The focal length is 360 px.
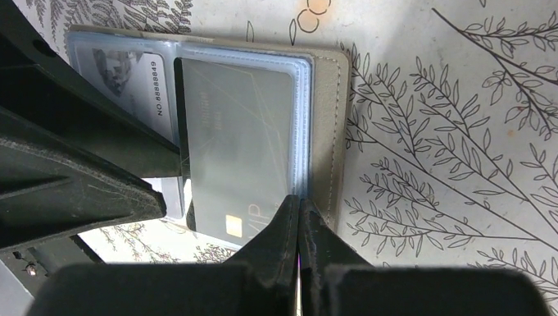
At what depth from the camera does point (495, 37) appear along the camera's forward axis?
0.10m

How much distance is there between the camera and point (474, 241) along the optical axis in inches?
4.79

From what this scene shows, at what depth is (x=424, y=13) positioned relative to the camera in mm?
110

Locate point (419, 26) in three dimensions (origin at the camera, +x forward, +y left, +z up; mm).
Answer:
(112, -46, 43)

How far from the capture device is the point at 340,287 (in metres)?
0.03

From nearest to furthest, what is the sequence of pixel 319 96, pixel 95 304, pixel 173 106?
pixel 95 304 → pixel 319 96 → pixel 173 106

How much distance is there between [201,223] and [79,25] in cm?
13.0

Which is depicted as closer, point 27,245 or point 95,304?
point 95,304

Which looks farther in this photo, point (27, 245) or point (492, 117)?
point (27, 245)

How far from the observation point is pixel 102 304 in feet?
0.11

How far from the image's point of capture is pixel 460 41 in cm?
10.7

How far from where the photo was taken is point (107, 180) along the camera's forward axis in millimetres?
139

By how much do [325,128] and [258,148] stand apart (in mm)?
30

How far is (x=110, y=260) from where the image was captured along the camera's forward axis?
0.870ft

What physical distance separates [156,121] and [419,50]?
120mm

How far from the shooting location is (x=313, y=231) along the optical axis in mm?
101

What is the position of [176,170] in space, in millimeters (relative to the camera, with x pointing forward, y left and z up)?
(173, 49, -6)

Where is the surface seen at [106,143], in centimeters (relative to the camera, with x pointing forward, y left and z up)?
(16.9, 7.9, 0.7)

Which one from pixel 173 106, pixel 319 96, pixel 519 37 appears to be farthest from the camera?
pixel 173 106

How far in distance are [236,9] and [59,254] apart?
0.875ft

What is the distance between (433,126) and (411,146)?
10mm

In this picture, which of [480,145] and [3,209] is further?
[3,209]

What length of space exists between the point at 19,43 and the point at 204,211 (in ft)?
0.34
